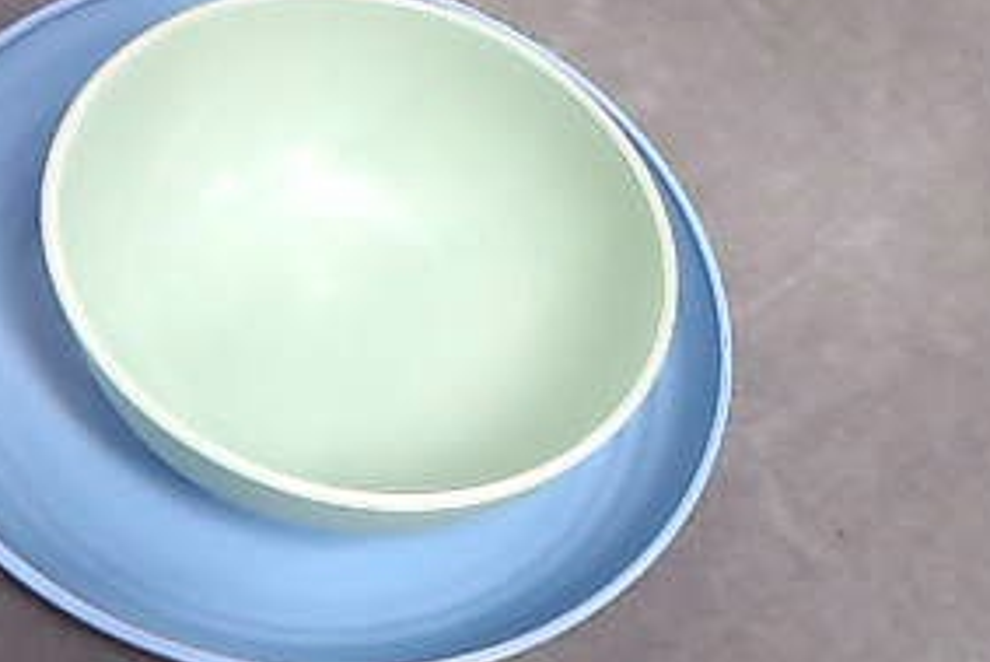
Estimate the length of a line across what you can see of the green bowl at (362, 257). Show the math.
True size: about 14.0 cm
Edges: (59, 301), (660, 201)
Size in the image = sqrt((660 - 59)^2 + (301 - 201)^2) = 609 px
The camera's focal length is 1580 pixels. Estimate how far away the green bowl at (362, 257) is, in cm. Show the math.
Depth = focal length * true size / size in the image = 1580 * 14.0 / 609 = 36.3 cm
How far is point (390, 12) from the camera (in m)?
0.39
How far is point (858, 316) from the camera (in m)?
0.45
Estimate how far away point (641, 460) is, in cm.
39.1
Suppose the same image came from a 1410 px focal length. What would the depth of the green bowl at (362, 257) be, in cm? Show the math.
Depth = focal length * true size / size in the image = 1410 * 14.0 / 609 = 32.4 cm
